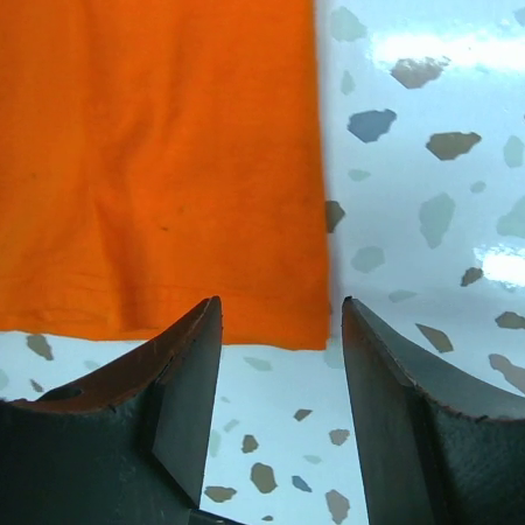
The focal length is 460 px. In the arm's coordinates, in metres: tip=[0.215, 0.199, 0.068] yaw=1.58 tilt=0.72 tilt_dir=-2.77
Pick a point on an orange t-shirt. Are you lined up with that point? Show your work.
Orange t-shirt: pixel (126, 118)
Going straight down, the gripper lands at: (319, 270)
Offset right in the image ≈ -0.087 m
Offset up in the image ≈ 0.066 m
Image right, in the arm's axes = (cos(yaw), sin(yaw)) = (cos(1.58), sin(1.58)) = (-0.009, 1.000)
Image up, in the arm's axes = (-sin(yaw), cos(yaw)) = (-1.000, -0.009)
Move = offset right × image right + offset up × image up = -0.087 × (-0.009, 1.000) + 0.066 × (-1.000, -0.009) = (-0.065, -0.088) m
Goal = tip + move = (0.215, 0.199) + (-0.065, -0.088) = (0.150, 0.111) m
Distance to move = √((-0.065)² + (-0.088)²) = 0.109 m
Lined up (within 0.02 m)? 0.109 ≥ 0.02, so no
